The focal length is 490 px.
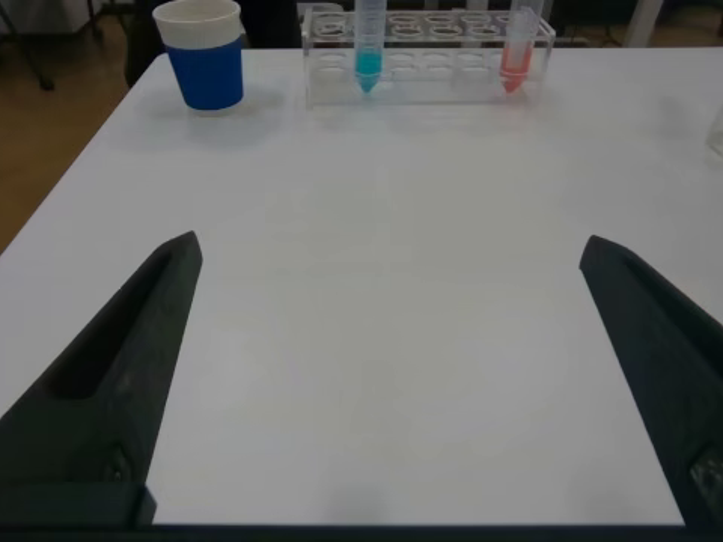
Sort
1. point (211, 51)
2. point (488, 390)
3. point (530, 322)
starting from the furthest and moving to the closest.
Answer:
point (211, 51) > point (530, 322) > point (488, 390)

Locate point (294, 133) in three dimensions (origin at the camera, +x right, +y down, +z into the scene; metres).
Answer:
(-0.063, -0.129, 0.454)

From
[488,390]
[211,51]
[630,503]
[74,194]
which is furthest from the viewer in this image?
[211,51]

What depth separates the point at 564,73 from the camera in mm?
567

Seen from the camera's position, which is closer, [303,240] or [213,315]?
[213,315]

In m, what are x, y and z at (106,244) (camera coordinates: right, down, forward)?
(-0.180, -0.019, 0.338)

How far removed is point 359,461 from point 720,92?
572mm

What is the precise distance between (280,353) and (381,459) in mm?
82

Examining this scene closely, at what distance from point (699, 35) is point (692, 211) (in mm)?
3259

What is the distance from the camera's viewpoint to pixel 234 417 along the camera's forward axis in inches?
9.66

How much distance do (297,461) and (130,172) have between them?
0.295 metres

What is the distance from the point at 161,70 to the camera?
0.557m

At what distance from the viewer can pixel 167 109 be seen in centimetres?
48.7

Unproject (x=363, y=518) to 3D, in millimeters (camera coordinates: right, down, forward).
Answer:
(1, 108, 212)

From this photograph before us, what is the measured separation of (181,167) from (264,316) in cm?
18.8

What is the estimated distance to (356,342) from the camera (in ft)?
0.917

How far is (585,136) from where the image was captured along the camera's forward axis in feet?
1.507

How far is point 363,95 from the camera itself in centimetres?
51.0

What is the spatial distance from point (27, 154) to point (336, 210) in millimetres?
1931

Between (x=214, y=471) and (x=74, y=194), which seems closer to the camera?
(x=214, y=471)

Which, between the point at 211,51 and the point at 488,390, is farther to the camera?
the point at 211,51

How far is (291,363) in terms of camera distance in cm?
26.9

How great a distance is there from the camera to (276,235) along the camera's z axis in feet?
1.139
